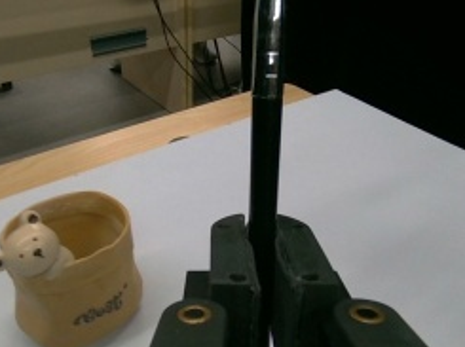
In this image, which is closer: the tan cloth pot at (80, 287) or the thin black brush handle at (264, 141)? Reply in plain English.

Of the tan cloth pot at (80, 287) and the thin black brush handle at (264, 141), nearest the camera position is the thin black brush handle.

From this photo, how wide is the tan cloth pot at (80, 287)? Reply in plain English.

The tan cloth pot at (80, 287) is approximately 78 millimetres in width.

